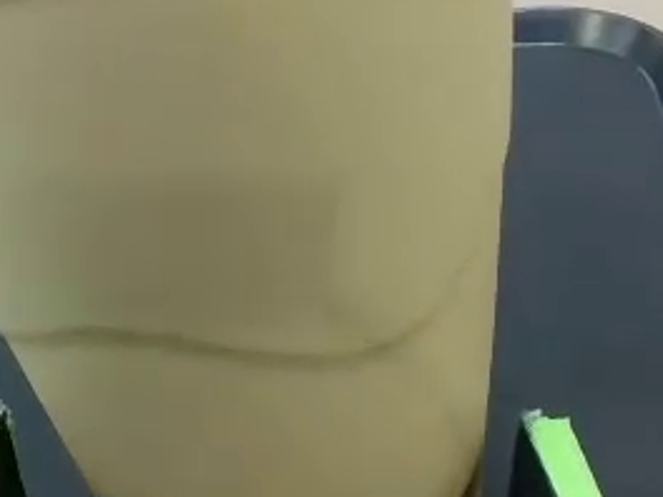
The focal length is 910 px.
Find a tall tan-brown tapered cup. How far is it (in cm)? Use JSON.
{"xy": [184, 48], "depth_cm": 7.7}
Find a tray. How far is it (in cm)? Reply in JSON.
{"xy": [641, 327], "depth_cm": 23.7}
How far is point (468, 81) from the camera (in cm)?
9.3
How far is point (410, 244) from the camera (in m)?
0.098
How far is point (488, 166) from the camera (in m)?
0.107
